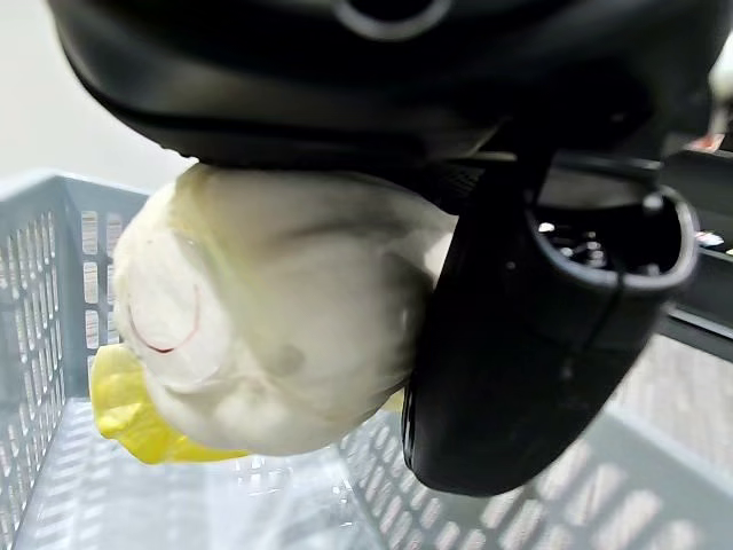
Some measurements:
How far back from the lens is pixel (x=490, y=370)?
A) 1.4 centimeters B) 6.2 centimeters C) 3.8 centimeters D) 2.3 centimeters
=> B)
How far back from the lens is pixel (x=62, y=276)?
A) 37.2 centimeters B) 24.4 centimeters C) 56.8 centimeters D) 86.6 centimeters
=> B)
How far back from the lens is pixel (x=175, y=143)?
A) 3.6 centimeters B) 6.5 centimeters C) 2.0 centimeters D) 1.1 centimeters
=> B)
How far back from the lens is pixel (x=646, y=132)?
A) 2.5 centimeters B) 5.2 centimeters C) 0.6 centimeters D) 1.2 centimeters
=> B)
How far back from the lens is pixel (x=135, y=408)?
A) 24.5 centimeters B) 17.3 centimeters C) 12.1 centimeters D) 8.5 centimeters
=> C)
How far back from the lens is pixel (x=617, y=274)?
A) 7.1 centimeters B) 4.8 centimeters
=> B)
Estimate the true distance between pixel (x=490, y=370) and pixel (x=534, y=233).
A) 0.6 centimeters B) 1.2 centimeters C) 0.3 centimeters D) 2.5 centimeters
=> D)
I want to know how far pixel (x=534, y=233) is from the camera.
A) 9.7 centimeters B) 5.0 centimeters
=> B)
